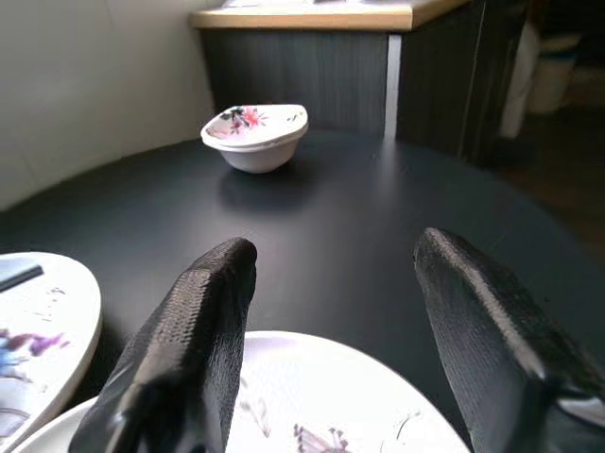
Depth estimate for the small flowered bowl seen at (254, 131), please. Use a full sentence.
The camera is separated from the small flowered bowl seen at (254, 131) by 53.7 centimeters.
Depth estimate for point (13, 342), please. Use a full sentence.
The camera is separated from point (13, 342) by 27.0 centimeters.
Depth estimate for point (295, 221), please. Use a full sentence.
The camera is separated from point (295, 221) by 38.1 centimeters.
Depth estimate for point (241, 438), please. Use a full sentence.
The camera is separated from point (241, 438) by 19.0 centimeters.
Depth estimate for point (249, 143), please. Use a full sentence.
The camera is separated from point (249, 143) by 43.3 centimeters.
